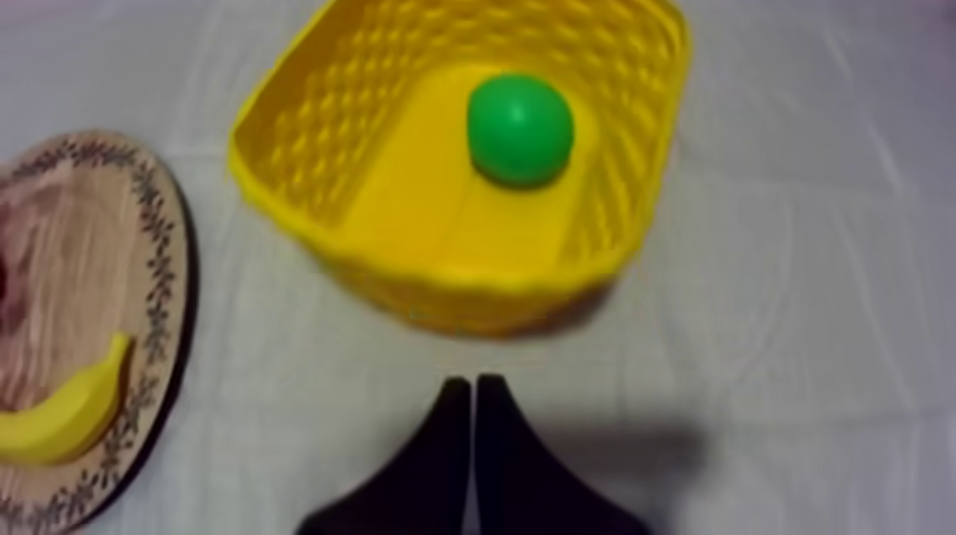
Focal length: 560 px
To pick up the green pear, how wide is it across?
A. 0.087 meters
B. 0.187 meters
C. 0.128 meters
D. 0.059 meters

D.

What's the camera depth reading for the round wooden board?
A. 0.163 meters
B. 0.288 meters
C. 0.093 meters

B.

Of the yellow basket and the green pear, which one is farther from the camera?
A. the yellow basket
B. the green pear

B.

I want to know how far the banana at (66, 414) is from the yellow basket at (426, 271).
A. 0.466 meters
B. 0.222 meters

B.

